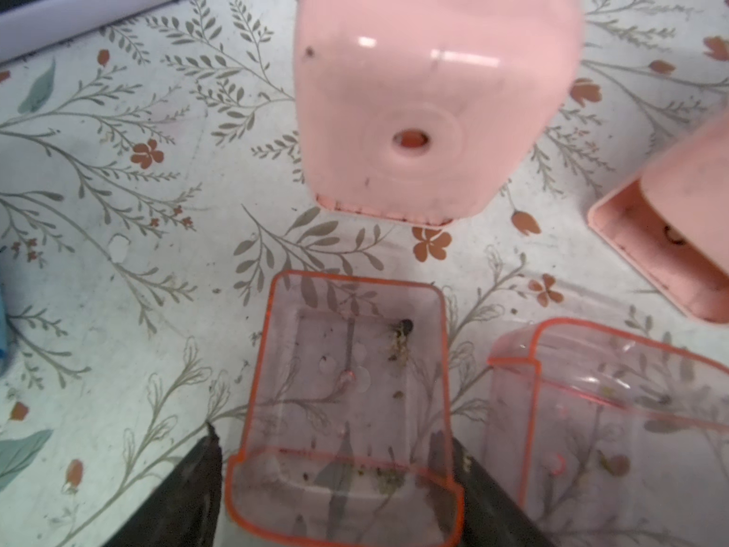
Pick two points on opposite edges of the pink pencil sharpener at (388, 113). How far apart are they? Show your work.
Actual size ≈ 5.1 cm
Endpoints: (297, 113), (554, 113)
Size in pixels = 554 − 297 = 257 px
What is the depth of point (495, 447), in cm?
10.4
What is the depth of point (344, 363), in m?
0.113
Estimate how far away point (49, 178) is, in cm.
13.8
